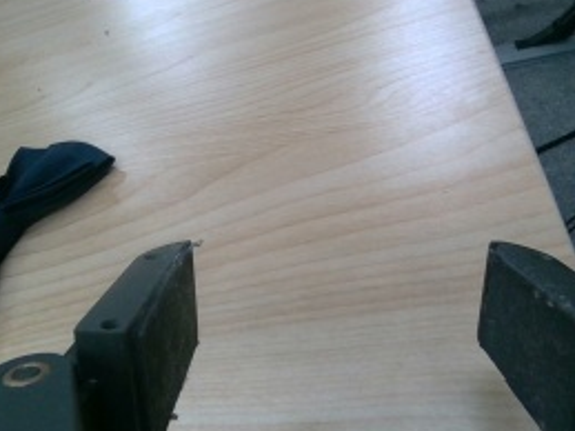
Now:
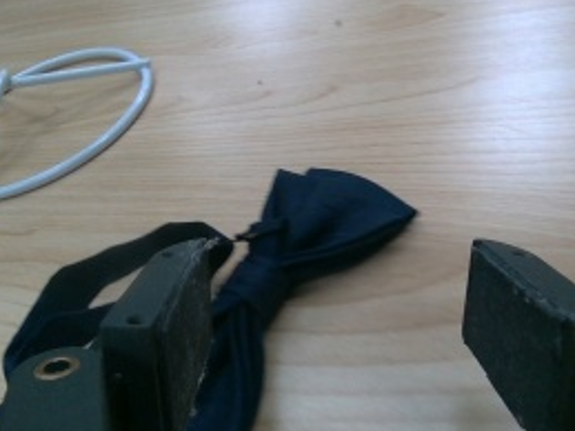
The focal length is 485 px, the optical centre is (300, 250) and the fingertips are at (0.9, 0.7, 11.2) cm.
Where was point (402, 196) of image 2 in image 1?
[106, 150]
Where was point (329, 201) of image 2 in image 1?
[51, 160]
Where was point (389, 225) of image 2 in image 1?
[86, 165]
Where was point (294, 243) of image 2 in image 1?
[16, 190]
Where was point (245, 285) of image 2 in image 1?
out of view
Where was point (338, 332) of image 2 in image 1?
[49, 248]
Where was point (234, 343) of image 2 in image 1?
out of view
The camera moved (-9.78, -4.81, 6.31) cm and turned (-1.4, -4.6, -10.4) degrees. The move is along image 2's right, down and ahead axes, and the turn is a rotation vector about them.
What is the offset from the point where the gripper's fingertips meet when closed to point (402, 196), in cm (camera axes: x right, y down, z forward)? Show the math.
Same point in image 1: (106, 150)
Lens distortion: small
Corrected for the turn = (106, 150) rotated by (1.4, 4.6, 10.4) degrees = (170, 111)
Parallax in x = 170 − 402 = -232 px
Pixels from centre = 170 − 300 = -130 px
Depth = (focal length × move right − pixels from centre × move ahead) / parallax = (485 × (-9.78) − (-130) × 6.31) / (-232) = (-4743.3 − (-820.3)) / (-232) = -3923 / (-232) = 16.9 cm
Right of the camera = (x − centre x) × depth / focal length = (402 − 300) × 16.9 / 485 = 3.6 cm
Down from the camera = (y − centre y) × depth / focal length = (196 − 250) × 16.9 / 485 = -1.9 cm
Offset = (right, down, depth) − fingertips = (3.6, -1.9, 16.9) − (0.9, 0.7, 11.2) = (2.7, -2.6, 5.7) cm
Between the fingers? no
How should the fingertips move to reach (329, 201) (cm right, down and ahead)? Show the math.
Same point in image 1: (51, 160)
Lens distortion: small
Corrected for the turn = (51, 160) rotated by (1.4, 4.6, 10.4) degrees = (117, 112)
Parallax in x = 117 − 329 = -212 px
Pixels from centre = 117 − 300 = -183 px
Depth = (focal length × move right − pixels from centre × move ahead) / parallax = (485 × (-9.78) − (-183) × 6.31) / (-212) = (-4743.3 − (-1154.73)) / (-212) = -3588.57 / (-212) = 16.9 cm
Right of the camera = (x − centre x) × depth / focal length = (329 − 300) × 16.9 / 485 = 1.0 cm
Down from the camera = (y − centre y) × depth / focal length = (201 − 250) × 16.9 / 485 = -1.7 cm
Offset = (right, down, depth) − fingertips = (1.0, -1.7, 16.9) − (0.9, 0.7, 11.2) = (0.1, -2.4, 5.7) cm
Between the fingers? no
